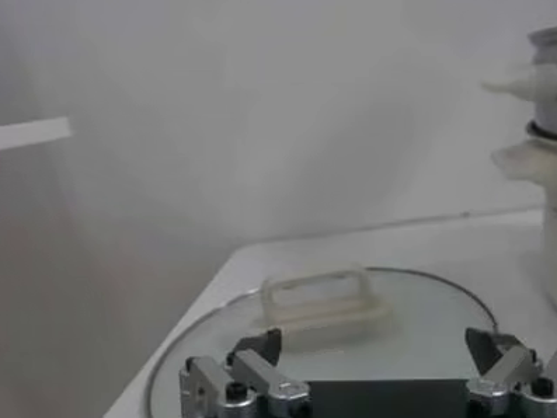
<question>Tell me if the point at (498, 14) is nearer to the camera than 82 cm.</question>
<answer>Yes.</answer>
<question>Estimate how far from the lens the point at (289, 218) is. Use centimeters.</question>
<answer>67.0 cm.</answer>
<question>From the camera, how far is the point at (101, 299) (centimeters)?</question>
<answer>76.8 cm.</answer>
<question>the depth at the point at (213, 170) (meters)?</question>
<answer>0.670 m.</answer>
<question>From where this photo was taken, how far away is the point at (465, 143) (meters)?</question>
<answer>0.591 m.</answer>
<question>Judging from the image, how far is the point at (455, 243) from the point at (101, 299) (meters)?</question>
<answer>0.550 m.</answer>
